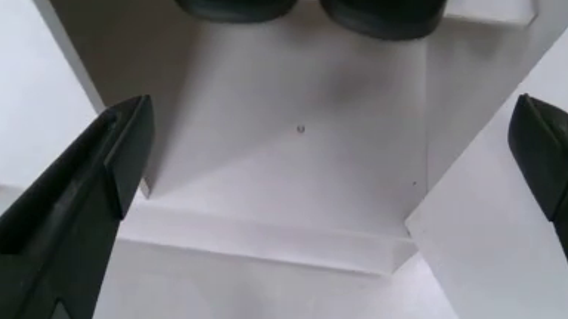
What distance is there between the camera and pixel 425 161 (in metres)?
0.464

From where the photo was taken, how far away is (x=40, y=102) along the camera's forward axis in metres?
0.303

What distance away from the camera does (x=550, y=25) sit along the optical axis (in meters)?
0.256

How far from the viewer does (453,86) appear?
410mm

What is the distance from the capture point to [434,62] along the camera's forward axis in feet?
1.538

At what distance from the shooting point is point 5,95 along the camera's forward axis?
298 mm
